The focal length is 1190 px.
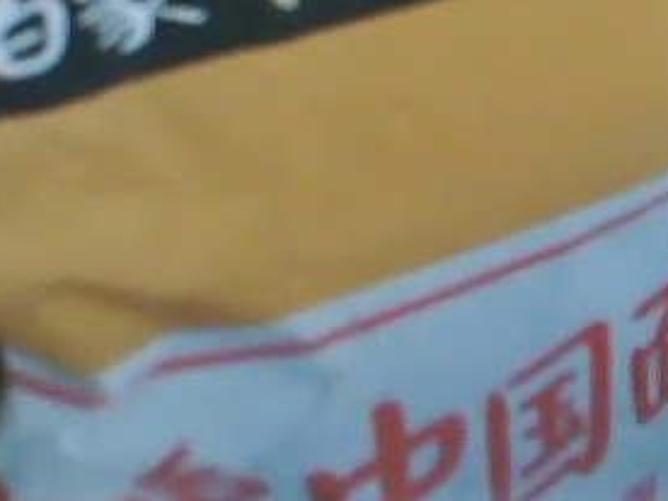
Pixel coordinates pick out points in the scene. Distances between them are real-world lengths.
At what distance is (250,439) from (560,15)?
0.033 meters

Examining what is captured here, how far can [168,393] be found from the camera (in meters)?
0.071

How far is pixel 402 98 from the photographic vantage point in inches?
2.88

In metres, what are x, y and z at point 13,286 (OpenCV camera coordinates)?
(-0.017, 0.002, 0.067)

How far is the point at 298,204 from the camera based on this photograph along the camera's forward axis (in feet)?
0.232

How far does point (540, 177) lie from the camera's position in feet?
0.252

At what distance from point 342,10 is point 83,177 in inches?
0.73

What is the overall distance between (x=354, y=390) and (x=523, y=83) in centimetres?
2.2

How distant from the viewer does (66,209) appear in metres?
0.067

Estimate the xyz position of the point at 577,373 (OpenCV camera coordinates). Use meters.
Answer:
(0.017, 0.009, 0.084)

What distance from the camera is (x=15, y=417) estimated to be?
7.1 cm

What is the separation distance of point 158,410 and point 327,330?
11 millimetres

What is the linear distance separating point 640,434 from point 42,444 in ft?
0.143

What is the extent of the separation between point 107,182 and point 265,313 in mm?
12

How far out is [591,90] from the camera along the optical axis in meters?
0.078

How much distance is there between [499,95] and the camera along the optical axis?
75 mm

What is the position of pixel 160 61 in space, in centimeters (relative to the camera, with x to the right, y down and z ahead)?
(-1.0, -1.1, 7.0)

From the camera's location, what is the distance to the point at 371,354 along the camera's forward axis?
74 millimetres
